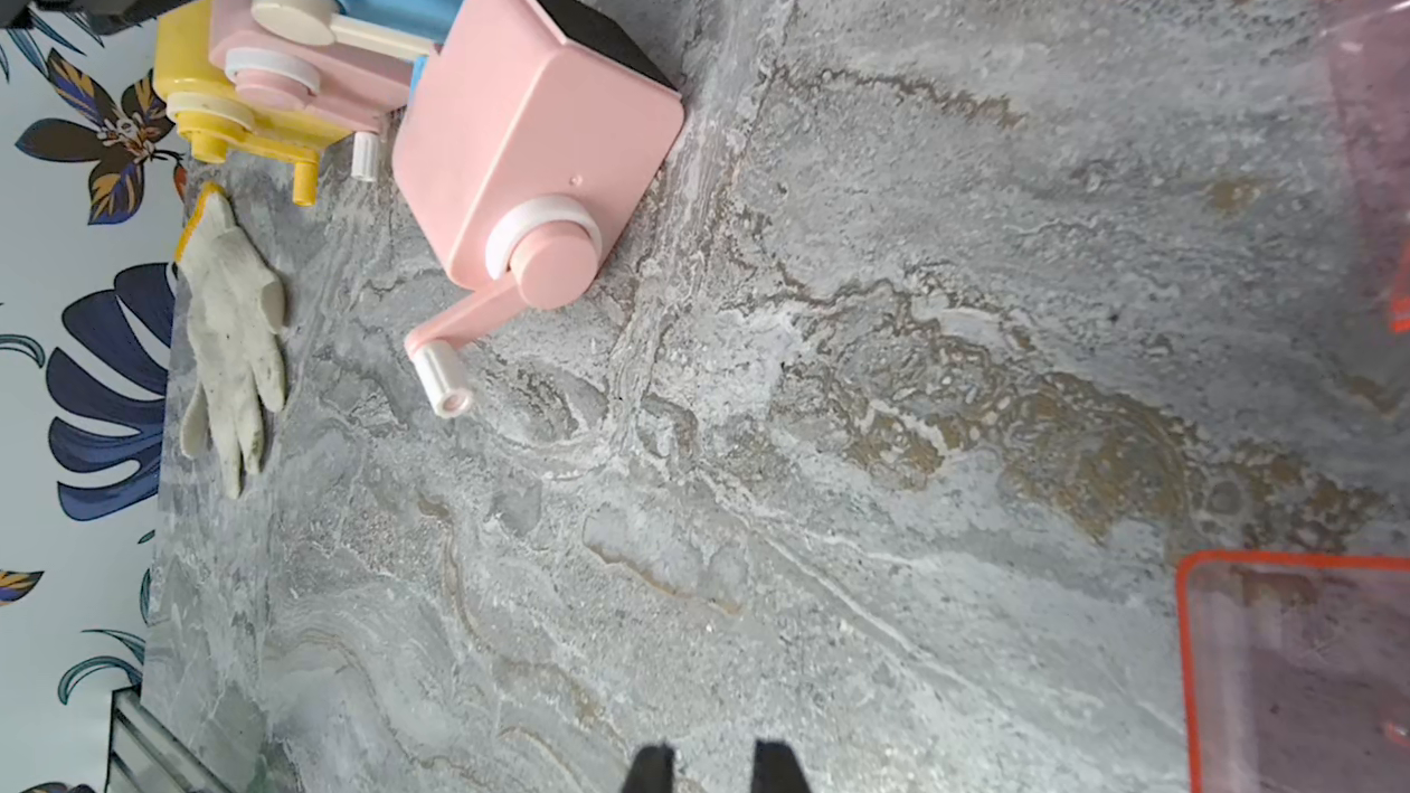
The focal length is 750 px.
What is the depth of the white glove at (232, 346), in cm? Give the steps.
Actual size ~ 19.6 cm
Edge pixels: (230, 200), (236, 497)
Size in pixels = sqrt((236 - 230)**2 + (497 - 200)**2) = 297 px
Depth = focal length * actual size / size in pixels = 750 * 19.6 / 297 = 49.5 cm
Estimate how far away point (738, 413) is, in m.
0.21
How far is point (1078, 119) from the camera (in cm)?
15.8
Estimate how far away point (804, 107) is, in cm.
20.7
